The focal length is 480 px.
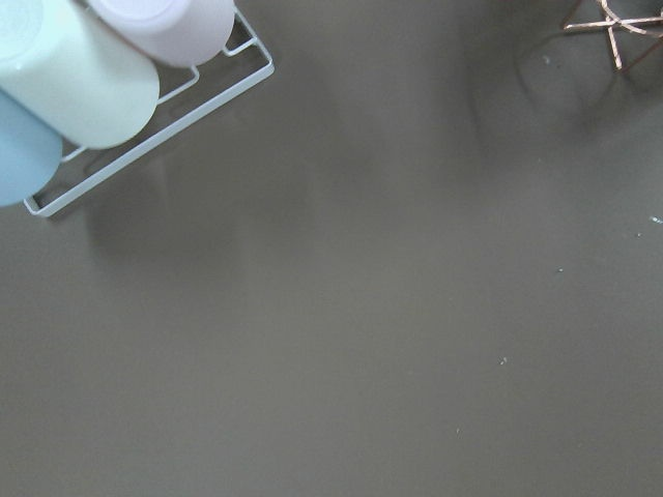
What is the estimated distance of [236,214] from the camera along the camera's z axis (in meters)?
0.39

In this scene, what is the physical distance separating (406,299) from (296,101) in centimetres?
18.4

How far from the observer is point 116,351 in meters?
0.38

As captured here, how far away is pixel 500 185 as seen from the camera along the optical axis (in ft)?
1.26

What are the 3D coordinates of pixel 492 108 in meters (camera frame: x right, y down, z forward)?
(0.131, -0.117, 0.393)

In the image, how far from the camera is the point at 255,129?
395 mm

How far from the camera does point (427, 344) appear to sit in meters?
0.37

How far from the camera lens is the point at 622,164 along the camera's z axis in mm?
385

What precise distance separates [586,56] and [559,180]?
109 millimetres

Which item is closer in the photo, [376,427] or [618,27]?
[376,427]

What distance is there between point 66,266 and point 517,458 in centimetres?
38.0

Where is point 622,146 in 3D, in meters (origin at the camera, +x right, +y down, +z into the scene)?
(0.234, -0.085, 0.387)

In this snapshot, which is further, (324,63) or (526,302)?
(324,63)

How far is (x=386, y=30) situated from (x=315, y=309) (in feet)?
0.78

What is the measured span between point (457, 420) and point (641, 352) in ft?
0.49

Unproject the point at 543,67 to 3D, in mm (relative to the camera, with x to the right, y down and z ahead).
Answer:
(174, -151, 397)

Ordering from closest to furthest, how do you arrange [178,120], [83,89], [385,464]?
1. [83,89]
2. [385,464]
3. [178,120]

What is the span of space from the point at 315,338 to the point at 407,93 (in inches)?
8.35

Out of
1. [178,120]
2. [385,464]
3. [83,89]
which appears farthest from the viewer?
[178,120]

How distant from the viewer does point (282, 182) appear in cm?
38.9

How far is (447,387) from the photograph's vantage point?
368mm

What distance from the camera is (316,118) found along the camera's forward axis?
0.40 meters

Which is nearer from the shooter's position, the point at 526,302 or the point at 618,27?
the point at 526,302
